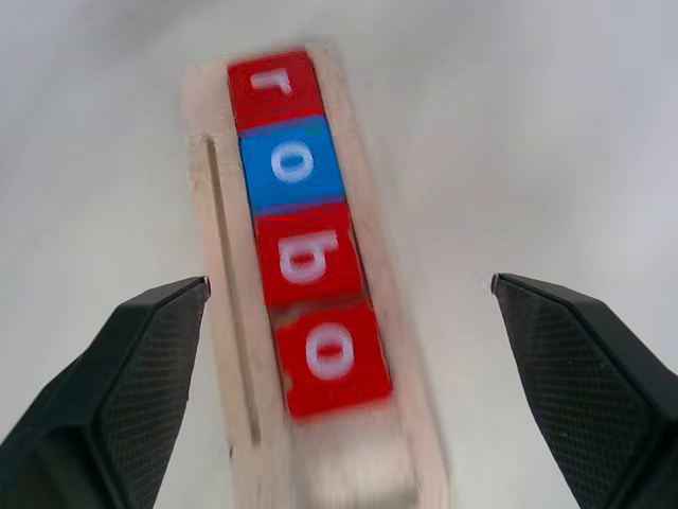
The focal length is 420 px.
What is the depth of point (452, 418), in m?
0.127
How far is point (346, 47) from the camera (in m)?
0.166
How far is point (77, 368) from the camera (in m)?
0.062
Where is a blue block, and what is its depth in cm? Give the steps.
Pixel: (292, 174)
Edge pixels: (246, 175), (335, 156)
Size in the image = √((335 − 246)² + (175 − 156)²) = 91 px
True size ≈ 3.1 cm
Distance = focal length × true size / size in the image = 420 × 3.1 / 91 = 14.3 cm
